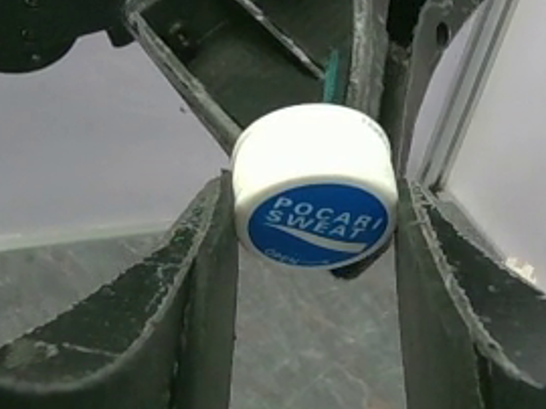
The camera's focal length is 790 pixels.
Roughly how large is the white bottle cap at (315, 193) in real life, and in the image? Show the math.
Real span: about 2.9 cm
Opposite edges: (308, 106), (321, 267)
Span in the image = sqrt((321 - 308)^2 + (267 - 106)^2) = 162 px
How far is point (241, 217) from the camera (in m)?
0.131
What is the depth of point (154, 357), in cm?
7.6
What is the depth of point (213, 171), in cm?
92.1
